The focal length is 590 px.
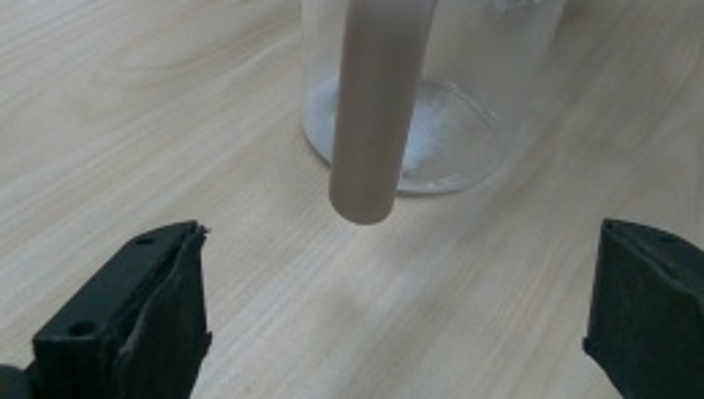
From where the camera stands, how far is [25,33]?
244mm

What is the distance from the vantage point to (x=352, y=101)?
135 mm

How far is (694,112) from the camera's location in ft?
0.80

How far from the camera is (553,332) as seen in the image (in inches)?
6.51

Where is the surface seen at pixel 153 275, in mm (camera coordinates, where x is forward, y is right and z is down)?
(82, -28, 11)

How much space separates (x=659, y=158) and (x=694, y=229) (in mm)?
35

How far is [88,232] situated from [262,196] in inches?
2.11

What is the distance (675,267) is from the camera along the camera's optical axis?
7.7cm

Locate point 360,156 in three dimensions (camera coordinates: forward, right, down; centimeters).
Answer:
(14.2, 0.2, -1.0)

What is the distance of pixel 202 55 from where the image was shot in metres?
0.24

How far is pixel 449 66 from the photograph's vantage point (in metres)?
0.16

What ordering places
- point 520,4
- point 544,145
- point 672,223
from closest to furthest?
point 520,4 < point 672,223 < point 544,145

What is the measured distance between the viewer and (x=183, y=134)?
209 millimetres

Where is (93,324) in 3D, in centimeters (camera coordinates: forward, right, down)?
(6.8, -3.0, 1.5)

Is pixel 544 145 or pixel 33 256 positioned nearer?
pixel 33 256

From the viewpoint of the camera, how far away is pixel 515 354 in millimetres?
160

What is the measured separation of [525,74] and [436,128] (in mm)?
32

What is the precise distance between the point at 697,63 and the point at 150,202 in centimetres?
24.7

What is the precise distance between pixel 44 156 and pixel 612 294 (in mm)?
180

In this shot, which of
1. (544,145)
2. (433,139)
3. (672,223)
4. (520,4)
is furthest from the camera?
(544,145)

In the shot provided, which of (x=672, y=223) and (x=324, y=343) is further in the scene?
(x=672, y=223)

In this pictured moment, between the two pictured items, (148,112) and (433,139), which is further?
(148,112)

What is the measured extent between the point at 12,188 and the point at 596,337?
174 mm
